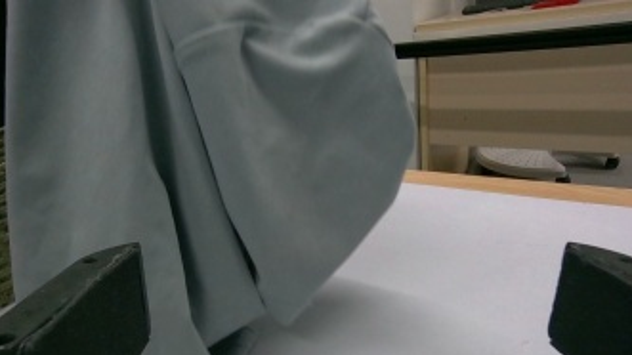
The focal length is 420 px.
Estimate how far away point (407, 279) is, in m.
0.333
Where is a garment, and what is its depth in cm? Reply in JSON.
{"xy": [210, 132], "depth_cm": 19.4}
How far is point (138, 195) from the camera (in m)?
0.198
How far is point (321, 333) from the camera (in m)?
0.292
